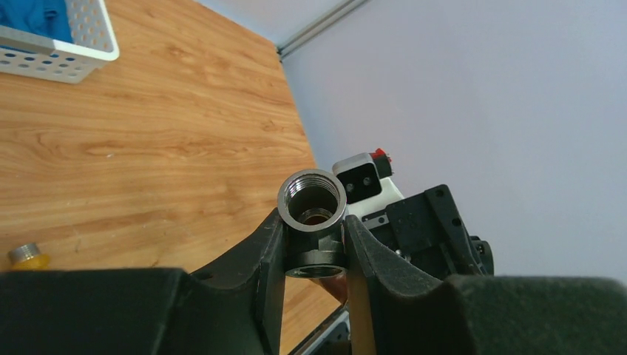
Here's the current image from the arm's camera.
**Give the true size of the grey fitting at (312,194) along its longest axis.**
4.3 centimeters

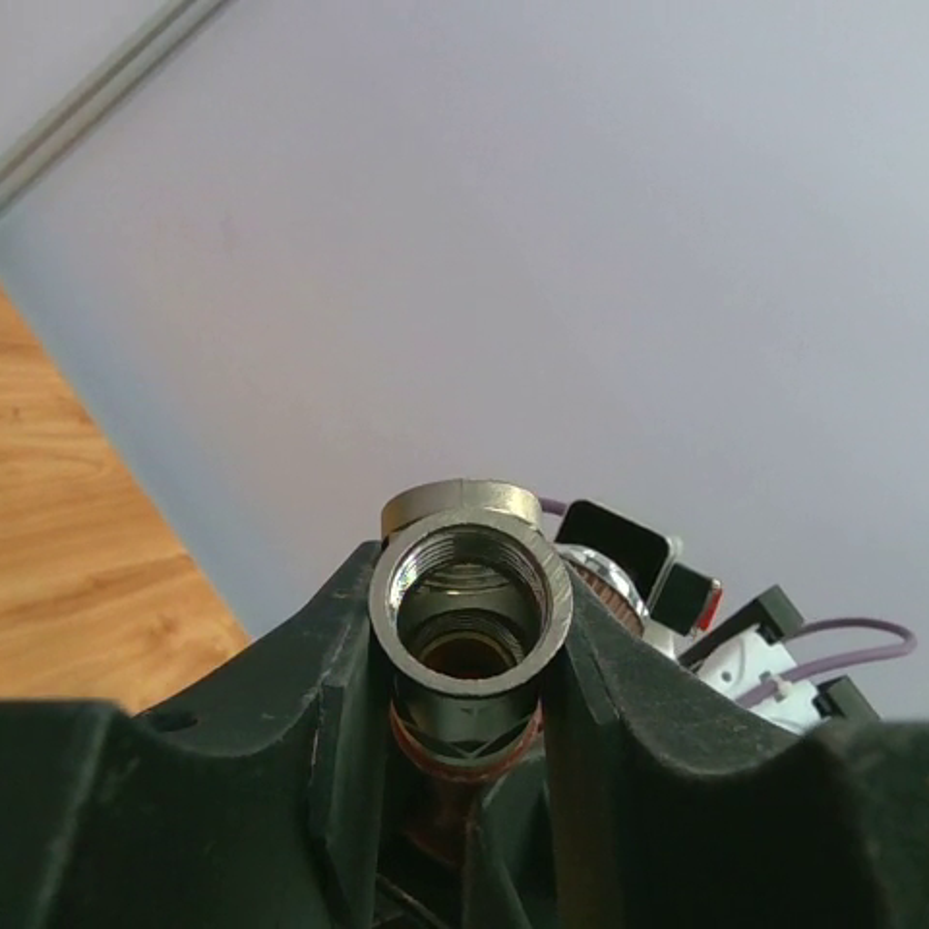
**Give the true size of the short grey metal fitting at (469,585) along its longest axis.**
4.2 centimeters

